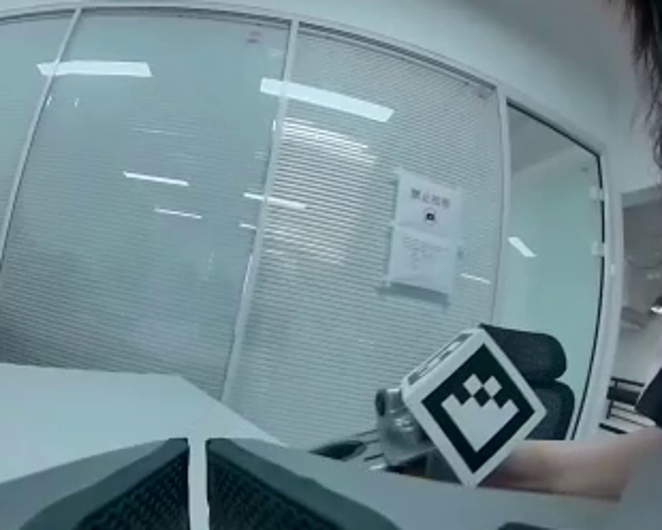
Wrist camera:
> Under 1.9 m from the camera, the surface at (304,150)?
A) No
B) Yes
B
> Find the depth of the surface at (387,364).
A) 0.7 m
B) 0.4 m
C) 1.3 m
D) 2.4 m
C
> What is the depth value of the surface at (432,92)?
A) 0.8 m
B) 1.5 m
B
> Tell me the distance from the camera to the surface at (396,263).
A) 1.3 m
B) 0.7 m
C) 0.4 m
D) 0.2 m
A
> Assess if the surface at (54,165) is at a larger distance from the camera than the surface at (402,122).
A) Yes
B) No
B
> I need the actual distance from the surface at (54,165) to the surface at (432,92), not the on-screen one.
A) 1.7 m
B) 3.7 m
A
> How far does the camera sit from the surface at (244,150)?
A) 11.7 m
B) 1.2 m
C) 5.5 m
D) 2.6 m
B
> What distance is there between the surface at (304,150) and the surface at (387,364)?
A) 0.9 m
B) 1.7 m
A
